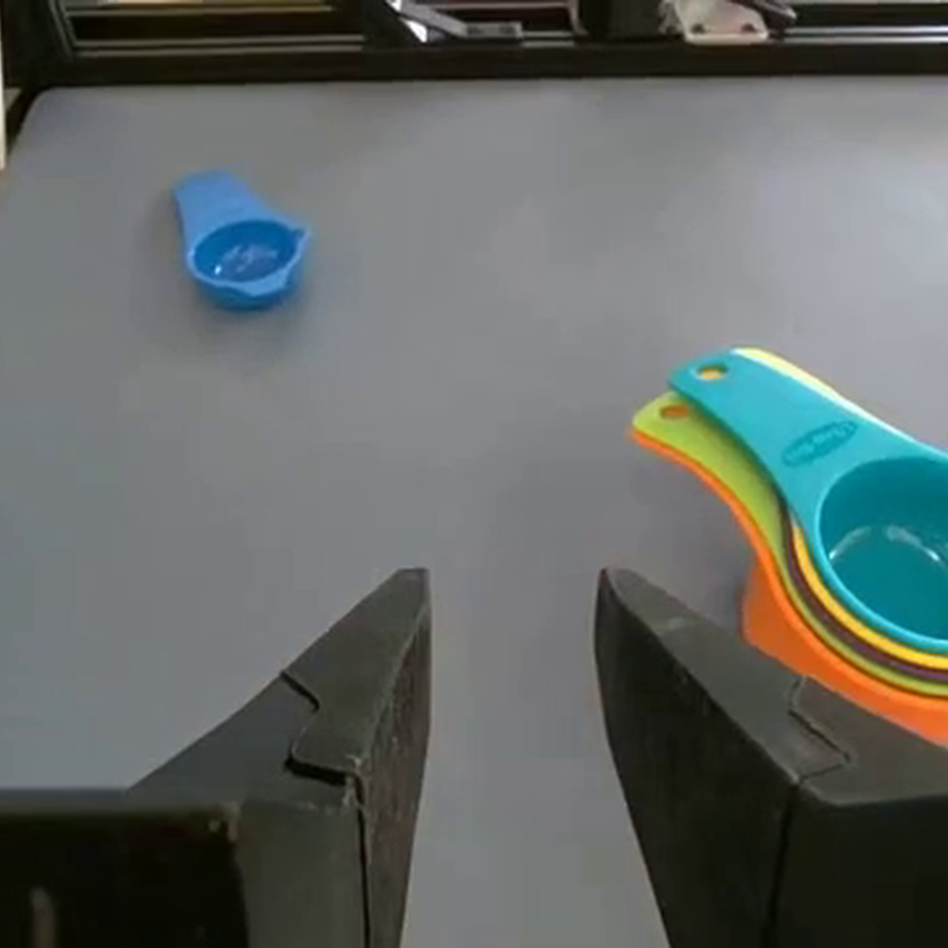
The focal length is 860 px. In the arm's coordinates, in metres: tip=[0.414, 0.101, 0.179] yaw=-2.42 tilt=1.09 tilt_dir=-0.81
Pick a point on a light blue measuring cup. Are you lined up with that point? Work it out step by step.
Light blue measuring cup: at (875, 517)
Spot straight below the gripper: below the picture
Gap right in the picture: about 0.117 m
Gap up in the picture: about 0.113 m
Picture right, in the arm's axes = (cos(yaw), sin(yaw)) = (cos(-2.42), sin(-2.42)) = (-0.751, -0.661)
Picture up, in the arm's axes = (-sin(yaw), cos(yaw)) = (0.661, -0.751)
Move = gap right * picture right + gap up * picture up = 0.117 * (-0.751, -0.661) + 0.113 * (0.661, -0.751) = (-0.013, -0.162) m
Goal = tip + move = (0.414, 0.101) + (-0.013, -0.162) = (0.401, -0.061) m
Length of the move = sqrt((-0.013)^2 + (-0.162)^2) = 0.163 m
Lined up (within 0.02 m)? 0.163 >= 0.02, so no
